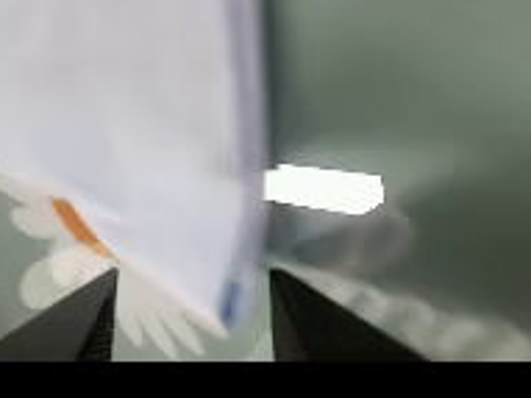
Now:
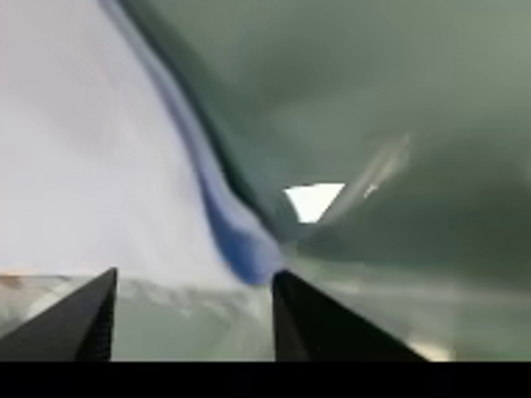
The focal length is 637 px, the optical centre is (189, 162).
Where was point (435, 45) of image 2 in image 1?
out of view
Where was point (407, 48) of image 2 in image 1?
out of view
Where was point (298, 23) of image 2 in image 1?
out of view
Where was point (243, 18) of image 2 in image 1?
out of view
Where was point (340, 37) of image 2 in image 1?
out of view
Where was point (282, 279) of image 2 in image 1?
on the gripper
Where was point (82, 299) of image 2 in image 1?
on the gripper
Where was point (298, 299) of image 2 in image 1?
on the gripper
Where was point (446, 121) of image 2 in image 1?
out of view
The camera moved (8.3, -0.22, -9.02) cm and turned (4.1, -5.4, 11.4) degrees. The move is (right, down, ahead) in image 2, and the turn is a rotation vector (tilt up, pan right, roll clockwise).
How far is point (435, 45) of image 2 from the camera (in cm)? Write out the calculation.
In image 1: out of view, so can't triangulate
Estimated depth ≈ 11.7 cm
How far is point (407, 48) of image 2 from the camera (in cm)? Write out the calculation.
In image 1: out of view, so can't triangulate
Estimated depth ≈ 12.1 cm
